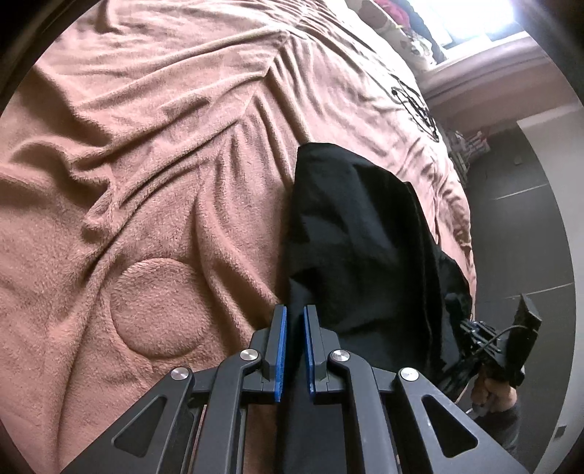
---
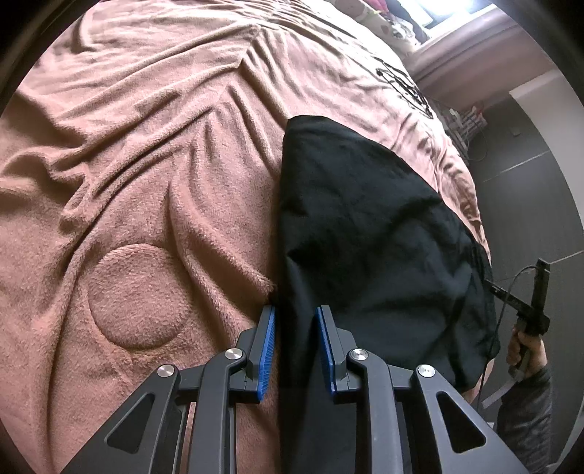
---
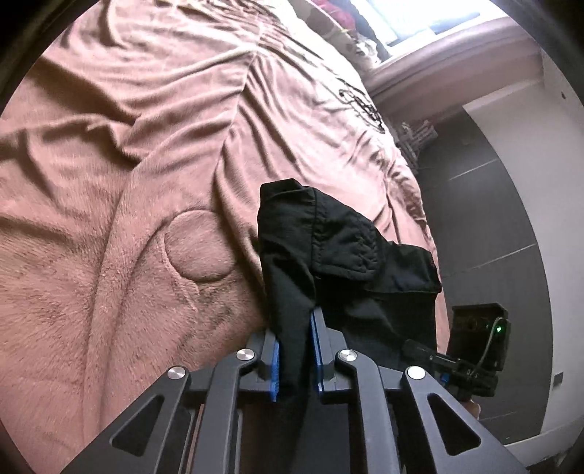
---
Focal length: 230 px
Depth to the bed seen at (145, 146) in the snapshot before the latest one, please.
0.099 m
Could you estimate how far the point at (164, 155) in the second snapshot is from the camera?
0.110 m
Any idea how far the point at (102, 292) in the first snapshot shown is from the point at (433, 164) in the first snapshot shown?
0.560 m
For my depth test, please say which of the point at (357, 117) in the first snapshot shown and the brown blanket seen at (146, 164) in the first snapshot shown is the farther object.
The point at (357, 117) in the first snapshot shown
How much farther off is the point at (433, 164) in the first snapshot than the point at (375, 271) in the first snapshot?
0.255 m
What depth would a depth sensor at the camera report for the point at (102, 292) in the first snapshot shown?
0.077 m
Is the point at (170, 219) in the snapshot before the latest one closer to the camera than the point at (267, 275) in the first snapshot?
Yes
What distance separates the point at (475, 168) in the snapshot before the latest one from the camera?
1.154 m
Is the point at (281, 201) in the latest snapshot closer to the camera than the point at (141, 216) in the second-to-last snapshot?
No
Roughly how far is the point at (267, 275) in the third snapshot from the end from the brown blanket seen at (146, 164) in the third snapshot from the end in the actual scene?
0.097 m
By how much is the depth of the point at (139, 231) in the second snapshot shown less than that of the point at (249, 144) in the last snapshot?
0.113 m
